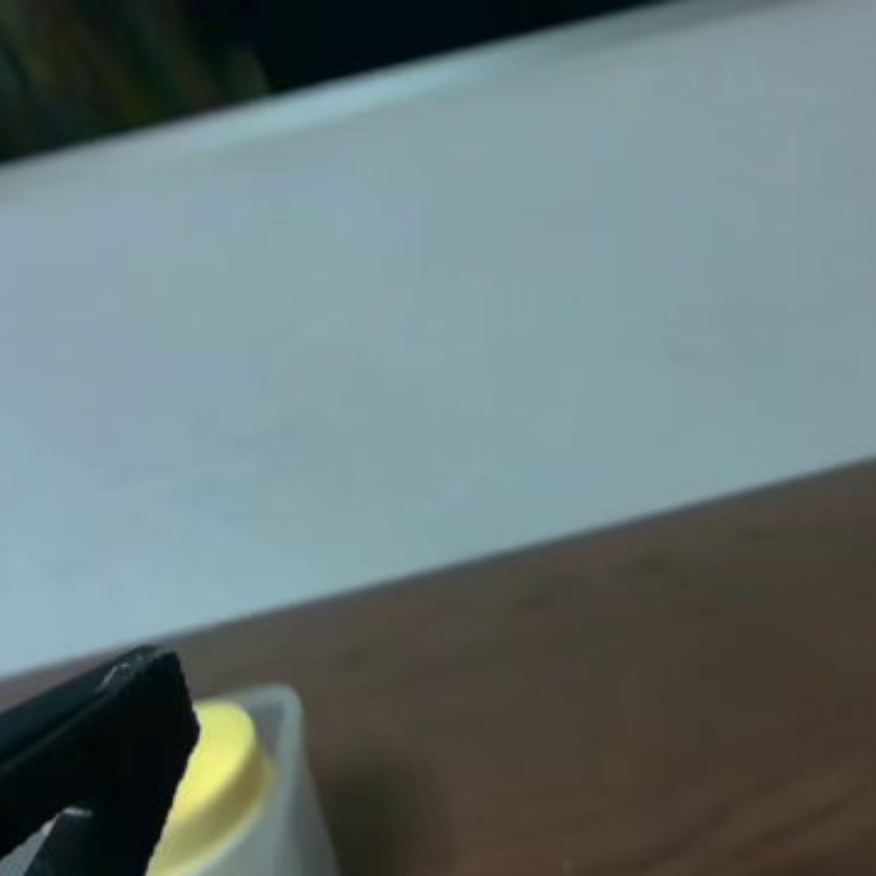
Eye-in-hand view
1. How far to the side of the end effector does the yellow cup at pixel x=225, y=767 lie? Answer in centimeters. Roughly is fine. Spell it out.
Left twelve centimetres
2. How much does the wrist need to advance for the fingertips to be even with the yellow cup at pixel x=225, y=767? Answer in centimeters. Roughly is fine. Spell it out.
Fourteen centimetres
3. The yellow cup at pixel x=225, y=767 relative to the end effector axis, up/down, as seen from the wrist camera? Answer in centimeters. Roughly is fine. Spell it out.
Down seventeen centimetres
